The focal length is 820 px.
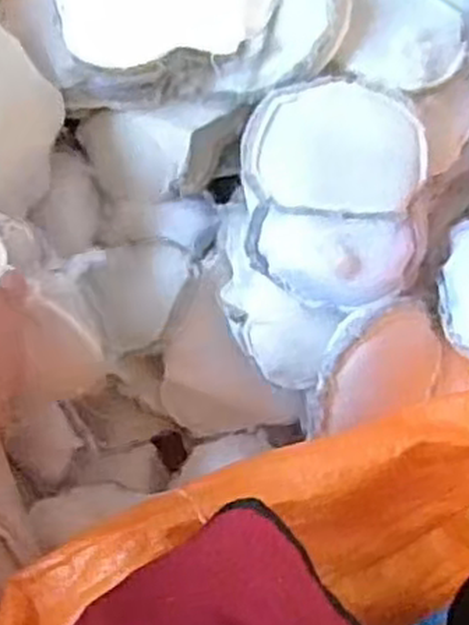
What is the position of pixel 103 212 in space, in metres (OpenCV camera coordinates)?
(-0.124, -0.092, 0.771)

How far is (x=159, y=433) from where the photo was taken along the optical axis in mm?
782

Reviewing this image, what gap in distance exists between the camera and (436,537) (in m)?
0.700

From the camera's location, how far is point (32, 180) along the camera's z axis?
0.705 metres

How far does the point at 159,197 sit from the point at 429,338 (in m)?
0.257

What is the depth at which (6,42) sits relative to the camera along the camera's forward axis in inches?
26.68

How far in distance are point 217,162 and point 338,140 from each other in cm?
12.9

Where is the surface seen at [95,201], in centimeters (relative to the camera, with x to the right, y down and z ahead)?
(-13.2, -10.2, 76.9)

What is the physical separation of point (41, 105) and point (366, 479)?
40.3 cm

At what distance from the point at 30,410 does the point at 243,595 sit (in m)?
0.364

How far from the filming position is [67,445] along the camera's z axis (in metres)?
0.734

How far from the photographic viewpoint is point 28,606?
57.2 centimetres

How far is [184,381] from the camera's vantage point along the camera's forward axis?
724 mm

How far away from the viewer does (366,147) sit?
65.9 centimetres

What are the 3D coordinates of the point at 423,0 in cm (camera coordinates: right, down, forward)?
(14.8, -24.9, 71.0)

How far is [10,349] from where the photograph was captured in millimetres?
535

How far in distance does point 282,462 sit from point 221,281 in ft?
0.610
